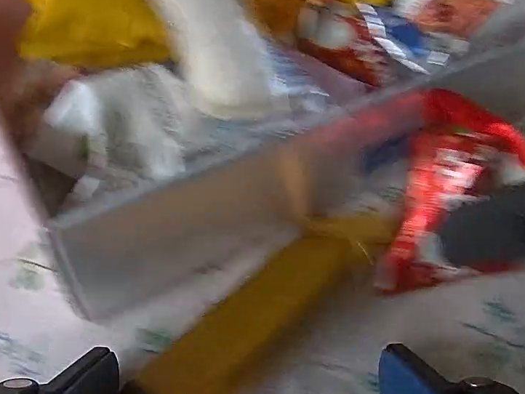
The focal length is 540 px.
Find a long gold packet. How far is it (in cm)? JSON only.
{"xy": [251, 334], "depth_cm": 14.5}
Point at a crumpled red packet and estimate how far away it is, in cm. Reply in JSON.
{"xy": [440, 189], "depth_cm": 16.9}
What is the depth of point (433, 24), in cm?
22.0
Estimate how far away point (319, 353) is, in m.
0.160
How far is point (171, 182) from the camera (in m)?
0.143
